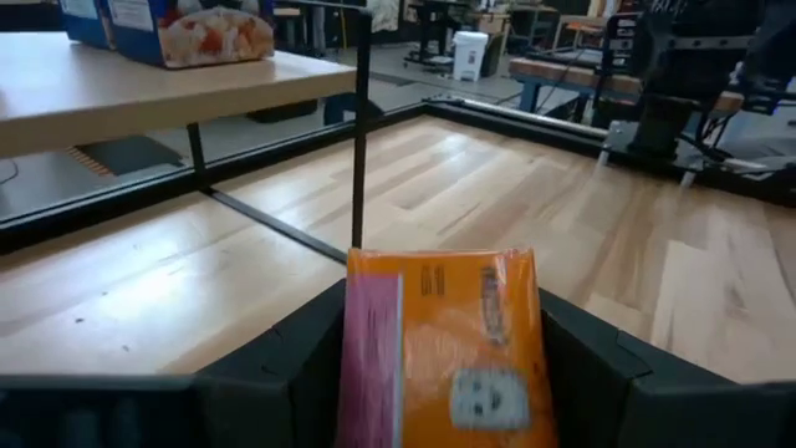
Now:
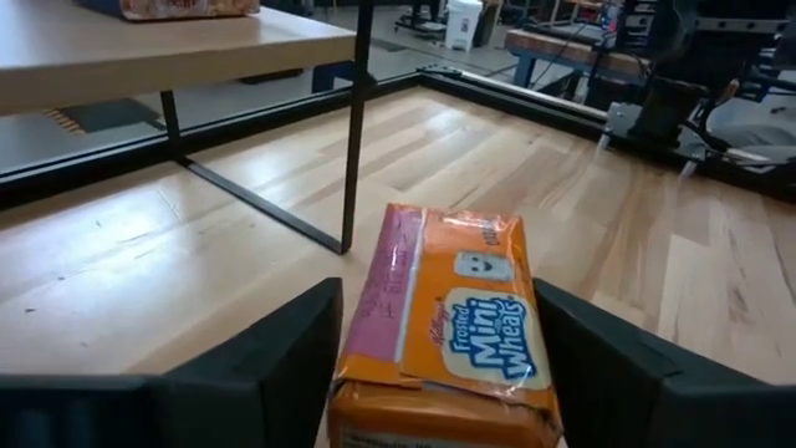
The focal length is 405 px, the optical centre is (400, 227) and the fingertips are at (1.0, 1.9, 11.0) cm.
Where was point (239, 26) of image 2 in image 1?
[257, 68]
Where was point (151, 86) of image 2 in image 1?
[178, 121]
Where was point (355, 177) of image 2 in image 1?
[361, 197]
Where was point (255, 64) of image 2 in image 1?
[269, 99]
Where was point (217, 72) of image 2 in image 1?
[235, 108]
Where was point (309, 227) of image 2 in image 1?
[322, 244]
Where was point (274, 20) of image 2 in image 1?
[286, 61]
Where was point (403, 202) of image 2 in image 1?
[409, 219]
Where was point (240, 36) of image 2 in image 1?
[257, 76]
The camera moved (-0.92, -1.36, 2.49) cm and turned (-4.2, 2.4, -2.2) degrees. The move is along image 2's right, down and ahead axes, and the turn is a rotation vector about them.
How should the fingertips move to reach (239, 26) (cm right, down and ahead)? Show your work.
Match in image 1: (257, 68)
Lens distortion: small
With the camera's turn undone = (257, 68) rotated by (4.2, -2.4, 2.2) degrees = (240, 24)
Disparity in y = 24 − 26 = -2 px, too small to triangulate
Estimated depth ≈ 17.9 cm
Right of the camera = (x − centre x) × depth ÷ focal length = (239 − 400) × 17.9 ÷ 405 = -7.1 cm
Down from the camera = (y − centre y) × depth ÷ focal length = (26 − 227) × 17.9 ÷ 405 = -8.9 cm
Offset = (right, down, depth) − fingertips = (-7.1, -8.9, 17.9) − (1.0, 1.9, 11.0) = (-8.1, -10.8, 6.9) cm
Between the fingers? no
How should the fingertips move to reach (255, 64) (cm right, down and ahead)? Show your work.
Match in image 1: (269, 99)
Lens distortion: small
With the camera's turn undone = (269, 99) rotated by (4.2, -2.4, 2.2) degrees = (252, 58)
Disparity in y = 58 − 64 = -6 px, too small to triangulate
Estimated depth ≈ 16.3 cm
Right of the camera ≈ -5.9 cm
Down from the camera ≈ -6.7 cm
Offset = (right, down, depth) − fingertips = (-5.9, -6.7, 16.3) − (1.0, 1.9, 11.0) = (-6.9, -8.6, 5.3) cm
Between the fingers? no
